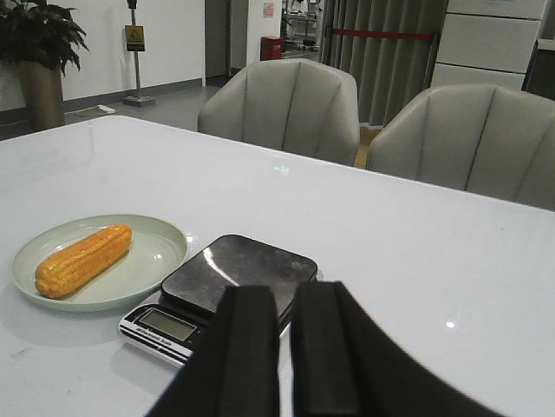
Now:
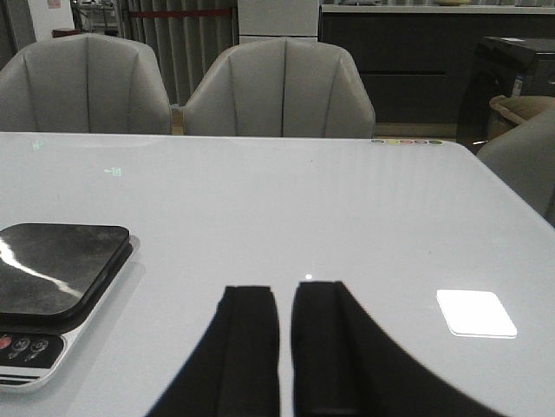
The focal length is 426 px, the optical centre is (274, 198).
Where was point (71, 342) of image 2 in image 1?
hidden
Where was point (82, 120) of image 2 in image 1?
[279, 135]
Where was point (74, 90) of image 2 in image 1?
[278, 108]
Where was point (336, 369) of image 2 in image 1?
on the gripper
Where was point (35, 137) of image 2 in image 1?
[244, 148]
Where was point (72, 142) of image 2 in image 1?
[272, 159]
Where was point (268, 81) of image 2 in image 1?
[464, 127]
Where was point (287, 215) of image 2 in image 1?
[465, 286]
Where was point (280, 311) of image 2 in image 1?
hidden
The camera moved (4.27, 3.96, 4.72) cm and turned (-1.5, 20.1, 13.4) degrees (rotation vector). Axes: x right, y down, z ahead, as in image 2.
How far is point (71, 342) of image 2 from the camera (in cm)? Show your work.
Match in image 1: hidden, so can't triangulate
Estimated depth ≈ 32.5 cm
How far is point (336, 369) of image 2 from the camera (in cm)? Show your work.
Match in image 1: it moves with the camera, so can't triangulate
Estimated depth ≈ 8.0 cm
